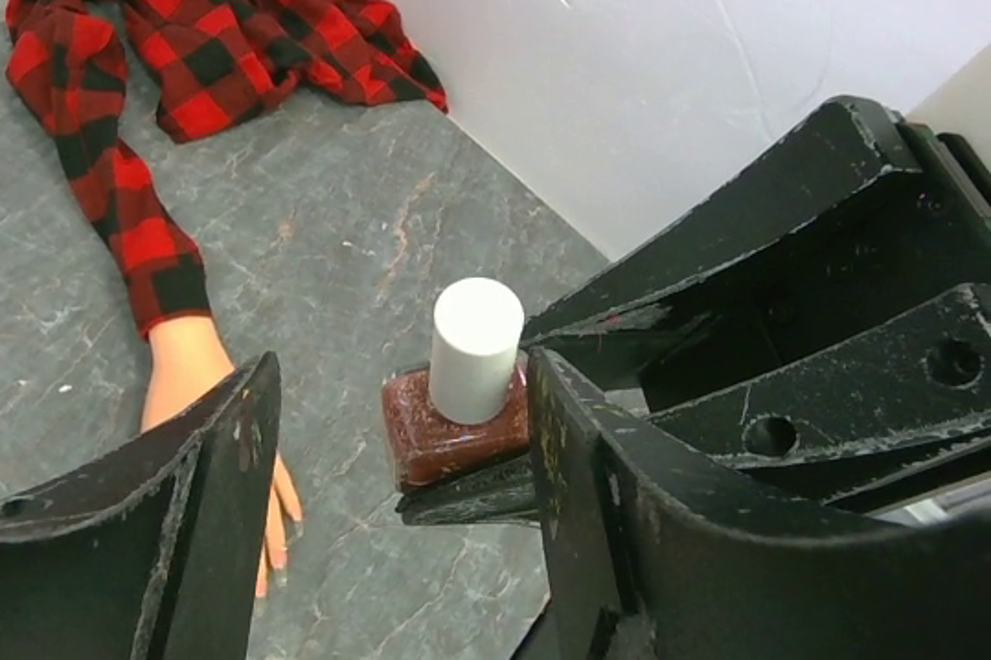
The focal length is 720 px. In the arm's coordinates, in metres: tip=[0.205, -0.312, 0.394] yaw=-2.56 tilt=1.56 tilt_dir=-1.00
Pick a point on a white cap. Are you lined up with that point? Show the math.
White cap: pixel (478, 309)
Spot straight below the gripper: (405, 370)
Offset right in the picture ≈ 0.003 m
Offset up in the picture ≈ -0.005 m (as if seen from straight overhead; perspective puts the point's pixel above the landing spot)
Picture right, in the arm's axes = (cos(yaw), sin(yaw)) = (cos(-2.56), sin(-2.56)) = (-0.836, -0.549)
Picture up, in the arm's axes = (-sin(yaw), cos(yaw)) = (0.549, -0.836)
Move = offset right × picture right + offset up × picture up = 0.003 × (-0.836, -0.549) + (-0.005) × (0.549, -0.836) = (-0.005, 0.003) m
Goal = tip + move = (0.205, -0.312) + (-0.005, 0.003) = (0.200, -0.309) m
Length of the move = √((-0.005)² + 0.003²) = 0.006 m
Lined up (within 0.02 m)? 0.006 < 0.02, so yes
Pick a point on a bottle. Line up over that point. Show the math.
Bottle: pixel (453, 410)
Spot straight below the gripper: (405, 370)
Offset right in the picture ≈ 0.008 m
Offset up in the picture ≈ -0.009 m
Picture right, in the arm's axes = (cos(yaw), sin(yaw)) = (cos(-2.56), sin(-2.56)) = (-0.836, -0.549)
Picture up, in the arm's axes = (-sin(yaw), cos(yaw)) = (0.549, -0.836)
Move = offset right × picture right + offset up × picture up = 0.008 × (-0.836, -0.549) + (-0.009) × (0.549, -0.836) = (-0.012, 0.003) m
Goal = tip + move = (0.205, -0.312) + (-0.012, 0.003) = (0.193, -0.309) m
Length of the move = √((-0.012)² + 0.003²) = 0.012 m
Lined up before the move (within 0.02 m)? 0.012 < 0.02, so yes
